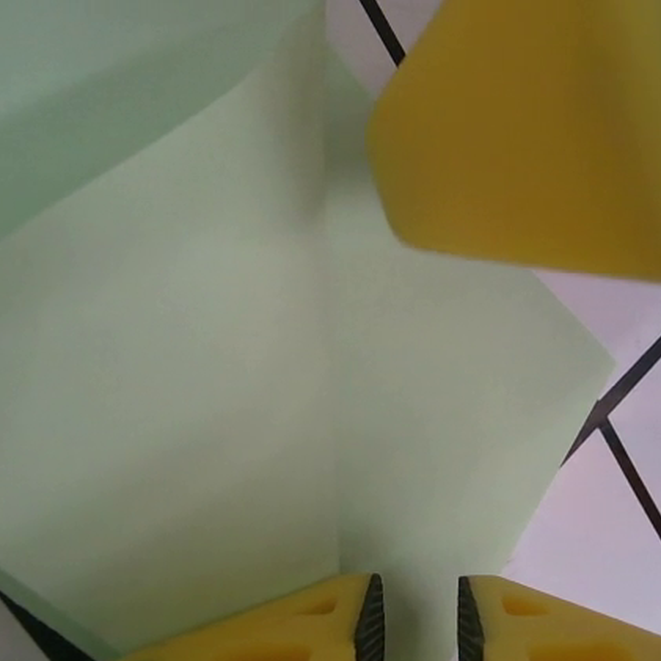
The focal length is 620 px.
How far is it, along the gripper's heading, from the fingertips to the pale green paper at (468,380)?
0.04 m.

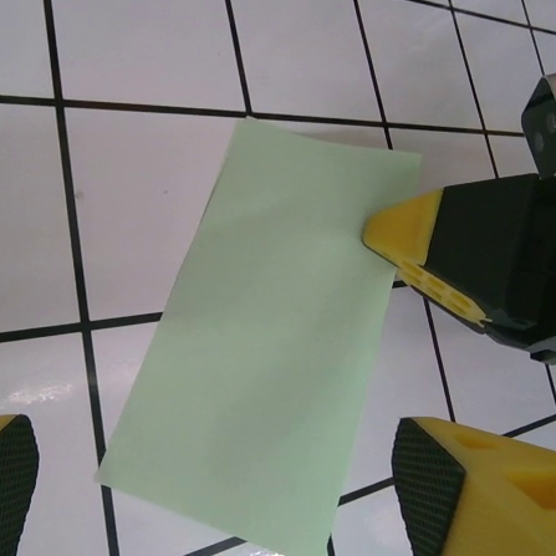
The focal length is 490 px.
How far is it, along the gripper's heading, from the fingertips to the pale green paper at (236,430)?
0.10 m.

